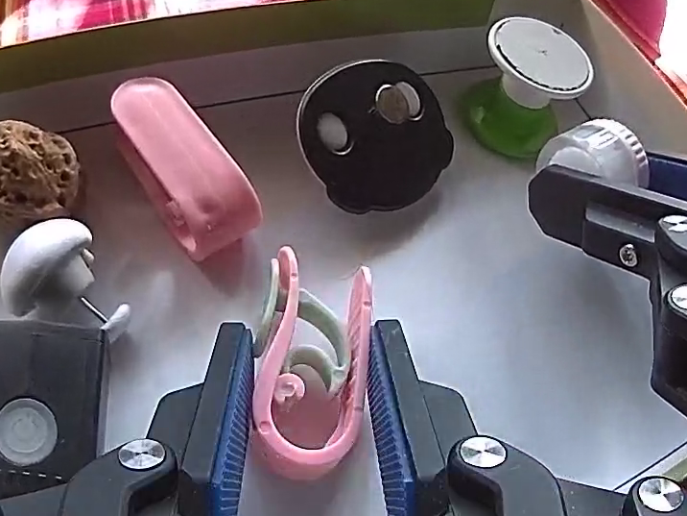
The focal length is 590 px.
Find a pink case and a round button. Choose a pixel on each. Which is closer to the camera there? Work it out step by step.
Pink case: pixel (188, 166), depth ≈ 13.5 cm
Round button: pixel (35, 406), depth ≈ 9.6 cm
Depths: 9.6 < 13.5
Closer to the camera: round button
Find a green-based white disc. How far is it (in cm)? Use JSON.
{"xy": [533, 85], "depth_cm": 15.4}
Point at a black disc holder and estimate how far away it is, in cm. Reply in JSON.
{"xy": [372, 137], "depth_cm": 15.2}
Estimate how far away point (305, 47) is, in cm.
17.1
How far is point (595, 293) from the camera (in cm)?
15.1
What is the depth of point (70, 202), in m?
0.132
